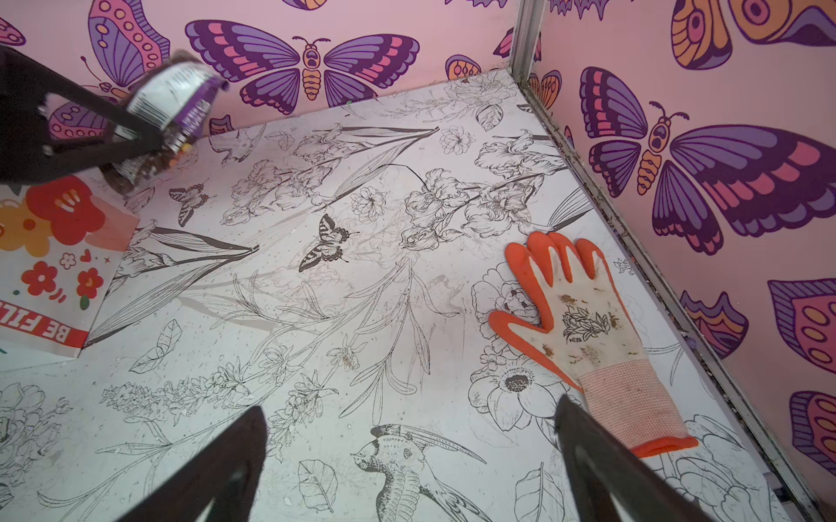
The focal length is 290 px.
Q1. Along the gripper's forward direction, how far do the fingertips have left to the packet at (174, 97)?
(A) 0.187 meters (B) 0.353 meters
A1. A

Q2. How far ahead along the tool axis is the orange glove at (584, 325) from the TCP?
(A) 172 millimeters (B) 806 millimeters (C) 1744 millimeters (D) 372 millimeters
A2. A

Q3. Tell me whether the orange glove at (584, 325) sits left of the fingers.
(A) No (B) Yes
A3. A

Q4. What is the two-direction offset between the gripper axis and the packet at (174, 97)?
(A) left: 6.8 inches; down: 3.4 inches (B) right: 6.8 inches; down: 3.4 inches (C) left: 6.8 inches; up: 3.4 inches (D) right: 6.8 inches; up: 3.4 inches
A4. C

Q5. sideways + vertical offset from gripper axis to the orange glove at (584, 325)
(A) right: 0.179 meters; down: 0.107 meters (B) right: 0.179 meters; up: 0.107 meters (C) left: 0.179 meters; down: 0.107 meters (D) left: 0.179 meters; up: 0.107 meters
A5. A

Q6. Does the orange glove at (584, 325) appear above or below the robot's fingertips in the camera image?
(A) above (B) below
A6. A

